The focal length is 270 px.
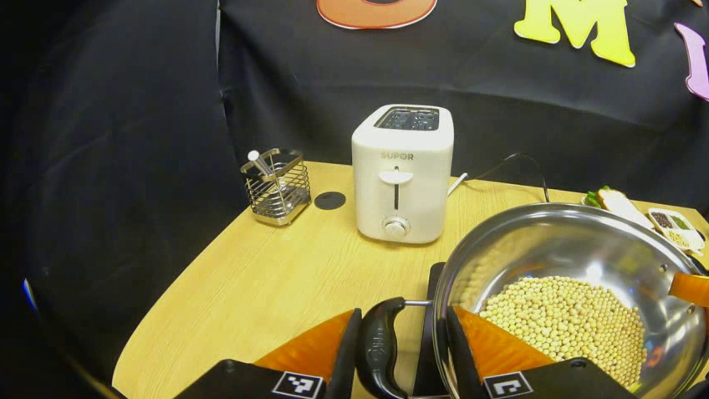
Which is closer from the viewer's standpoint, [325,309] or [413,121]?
[325,309]

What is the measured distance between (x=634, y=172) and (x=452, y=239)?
60.2cm

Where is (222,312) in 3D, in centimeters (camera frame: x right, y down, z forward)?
(-14.9, 13.4, 23.9)

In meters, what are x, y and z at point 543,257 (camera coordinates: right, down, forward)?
(0.186, 0.068, 0.214)

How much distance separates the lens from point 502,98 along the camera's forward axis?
0.48m

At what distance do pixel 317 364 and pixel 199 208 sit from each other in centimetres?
62.9

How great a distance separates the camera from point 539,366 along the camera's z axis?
59 millimetres

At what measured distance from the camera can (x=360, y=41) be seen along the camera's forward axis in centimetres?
48.1

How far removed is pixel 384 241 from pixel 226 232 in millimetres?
228

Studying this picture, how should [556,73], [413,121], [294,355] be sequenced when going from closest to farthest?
[294,355]
[413,121]
[556,73]

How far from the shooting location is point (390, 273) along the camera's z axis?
0.946 feet

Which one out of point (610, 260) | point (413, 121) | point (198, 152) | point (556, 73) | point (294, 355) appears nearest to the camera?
point (294, 355)

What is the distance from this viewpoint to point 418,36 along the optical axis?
0.45 m

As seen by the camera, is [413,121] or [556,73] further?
[556,73]

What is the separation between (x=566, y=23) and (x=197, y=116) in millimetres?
892

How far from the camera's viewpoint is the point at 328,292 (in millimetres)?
269

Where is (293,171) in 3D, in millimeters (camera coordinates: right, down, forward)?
(-92, -46, 391)

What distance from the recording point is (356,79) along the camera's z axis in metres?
0.53

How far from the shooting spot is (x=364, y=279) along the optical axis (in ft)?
0.93

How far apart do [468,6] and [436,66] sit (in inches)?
7.27

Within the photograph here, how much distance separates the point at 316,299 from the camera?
0.852 feet

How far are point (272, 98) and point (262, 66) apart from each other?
9.6cm
